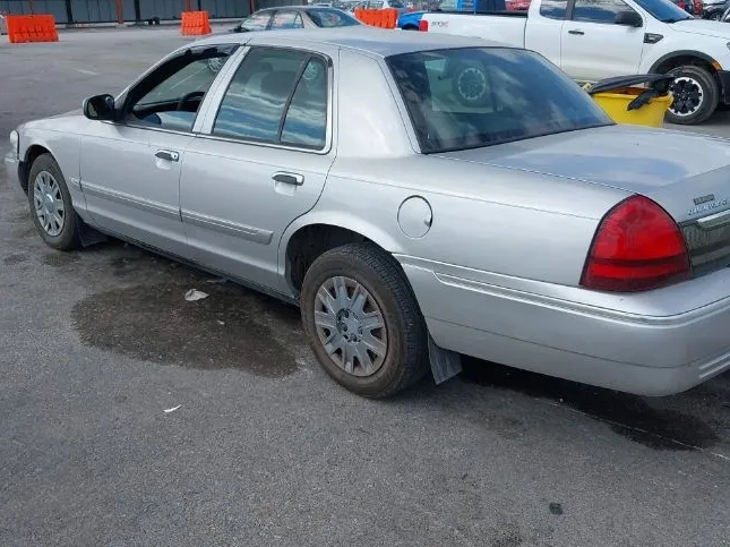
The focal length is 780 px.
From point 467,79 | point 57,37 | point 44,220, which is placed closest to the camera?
point 467,79

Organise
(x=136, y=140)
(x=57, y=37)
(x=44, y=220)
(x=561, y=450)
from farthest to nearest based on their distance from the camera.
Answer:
(x=57, y=37) → (x=44, y=220) → (x=136, y=140) → (x=561, y=450)

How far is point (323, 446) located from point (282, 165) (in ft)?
4.41

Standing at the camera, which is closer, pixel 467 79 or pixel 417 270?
pixel 417 270

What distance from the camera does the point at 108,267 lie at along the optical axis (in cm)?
543

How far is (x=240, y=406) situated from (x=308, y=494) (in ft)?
2.52

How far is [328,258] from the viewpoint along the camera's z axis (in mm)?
3526

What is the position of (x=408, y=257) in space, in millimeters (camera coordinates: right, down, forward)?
(176, -65, 3213)

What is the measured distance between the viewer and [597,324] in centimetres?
277

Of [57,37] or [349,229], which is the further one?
[57,37]

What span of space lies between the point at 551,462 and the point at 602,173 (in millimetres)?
1143

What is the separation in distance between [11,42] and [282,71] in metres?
31.9

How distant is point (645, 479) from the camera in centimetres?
298

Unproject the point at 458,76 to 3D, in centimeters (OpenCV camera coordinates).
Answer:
(46, -96, 378)

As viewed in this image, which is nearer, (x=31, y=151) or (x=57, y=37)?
(x=31, y=151)

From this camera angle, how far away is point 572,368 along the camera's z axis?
2925 millimetres

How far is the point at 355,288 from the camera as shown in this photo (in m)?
3.47

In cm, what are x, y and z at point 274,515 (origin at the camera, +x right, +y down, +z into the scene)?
(-32, 86, 282)

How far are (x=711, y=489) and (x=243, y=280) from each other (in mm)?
2467

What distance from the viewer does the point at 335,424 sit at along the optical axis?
342 cm

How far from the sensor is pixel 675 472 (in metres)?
3.02

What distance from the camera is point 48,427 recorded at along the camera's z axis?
11.2 ft

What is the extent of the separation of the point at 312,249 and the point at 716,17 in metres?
25.6
